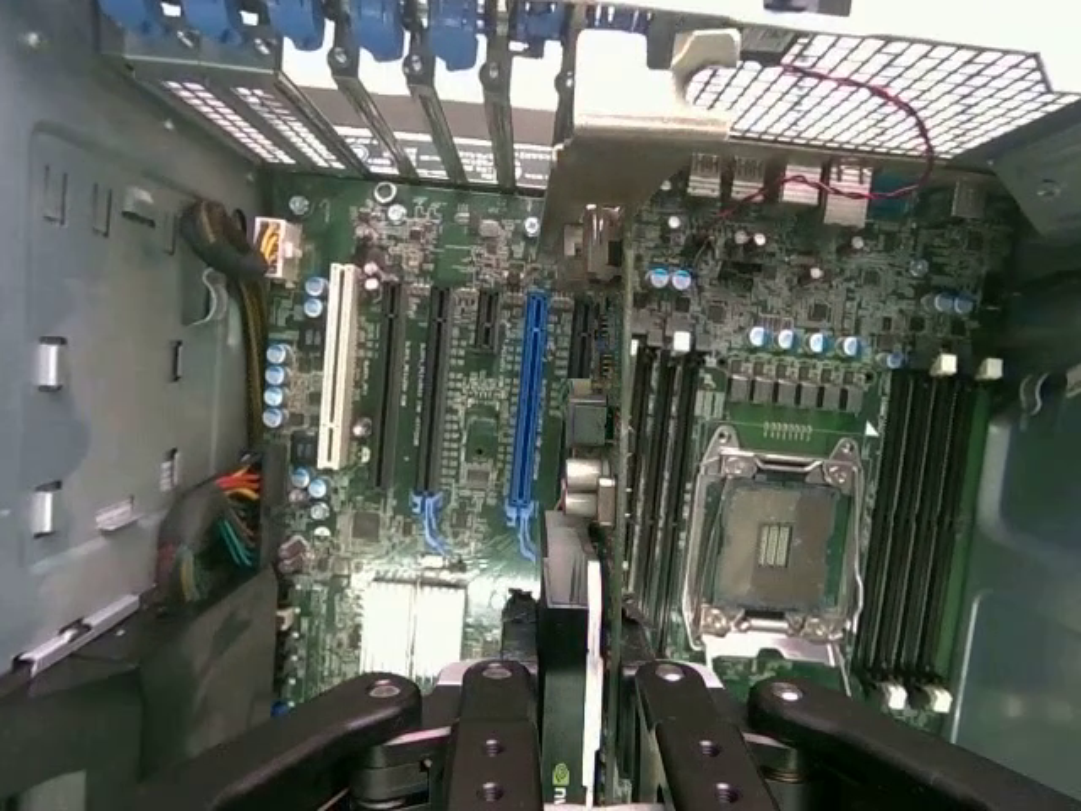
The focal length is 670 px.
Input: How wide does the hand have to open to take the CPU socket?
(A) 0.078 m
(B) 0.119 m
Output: A
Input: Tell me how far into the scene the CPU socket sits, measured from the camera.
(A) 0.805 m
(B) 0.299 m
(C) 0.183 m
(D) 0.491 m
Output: B
